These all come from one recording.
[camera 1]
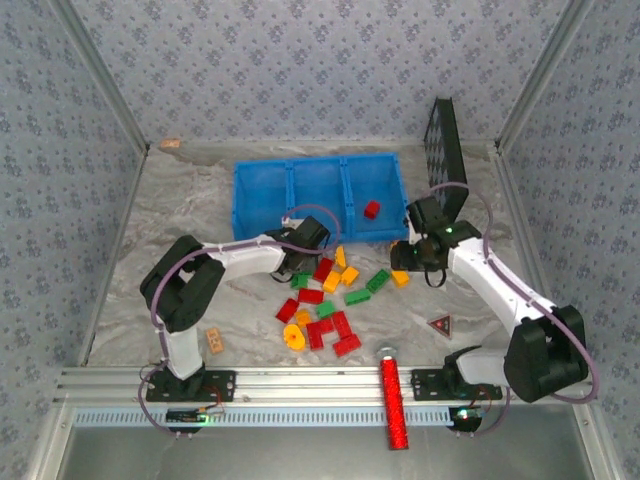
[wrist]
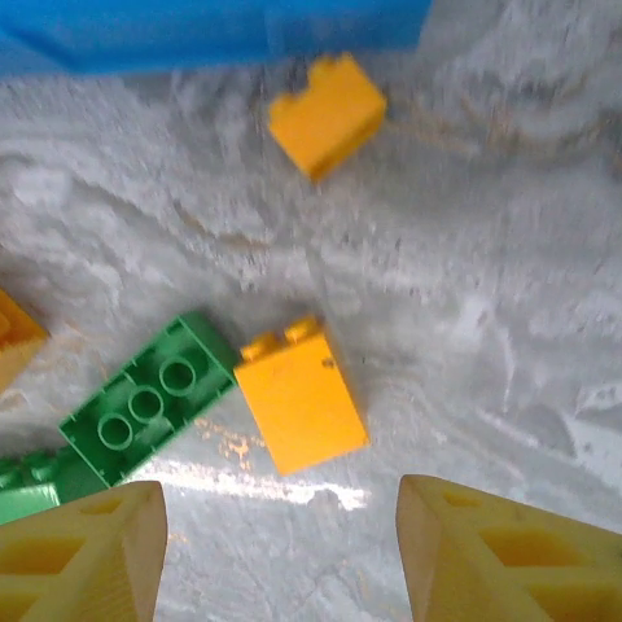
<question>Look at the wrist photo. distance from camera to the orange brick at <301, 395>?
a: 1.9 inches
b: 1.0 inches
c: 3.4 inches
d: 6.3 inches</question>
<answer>d</answer>
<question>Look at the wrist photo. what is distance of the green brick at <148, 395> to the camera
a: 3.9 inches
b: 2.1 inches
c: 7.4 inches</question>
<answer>c</answer>
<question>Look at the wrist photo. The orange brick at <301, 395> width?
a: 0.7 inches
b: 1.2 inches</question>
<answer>b</answer>
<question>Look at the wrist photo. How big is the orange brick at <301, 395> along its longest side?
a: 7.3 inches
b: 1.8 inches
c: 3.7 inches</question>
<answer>b</answer>
